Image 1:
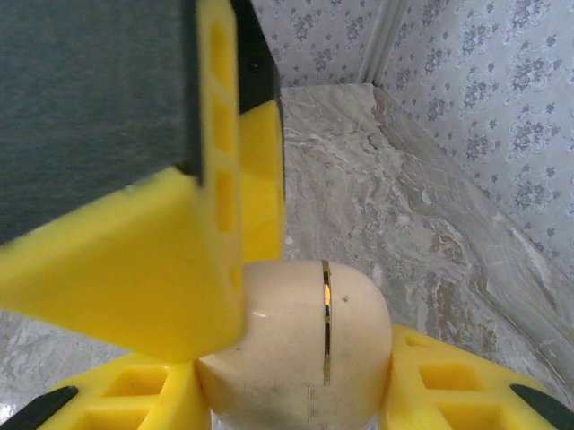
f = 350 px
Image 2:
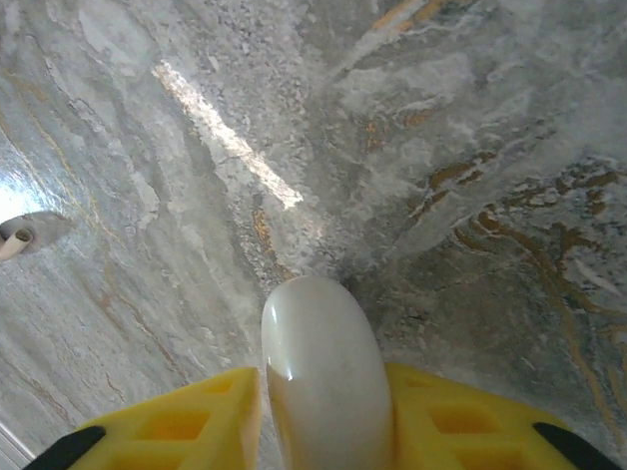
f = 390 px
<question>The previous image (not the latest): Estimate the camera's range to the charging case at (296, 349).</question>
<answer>6.6 centimetres.</answer>
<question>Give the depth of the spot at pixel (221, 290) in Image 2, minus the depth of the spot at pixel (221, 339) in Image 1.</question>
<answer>5.6 centimetres.</answer>
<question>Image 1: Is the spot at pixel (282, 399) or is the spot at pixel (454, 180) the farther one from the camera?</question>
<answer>The spot at pixel (454, 180).</answer>
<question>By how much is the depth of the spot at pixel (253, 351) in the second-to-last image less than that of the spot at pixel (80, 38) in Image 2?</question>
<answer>3.7 centimetres.</answer>
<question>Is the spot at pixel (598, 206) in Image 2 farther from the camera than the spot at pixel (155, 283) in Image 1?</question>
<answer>Yes.</answer>
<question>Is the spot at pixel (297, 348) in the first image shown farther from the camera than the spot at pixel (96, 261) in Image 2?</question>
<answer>No.</answer>
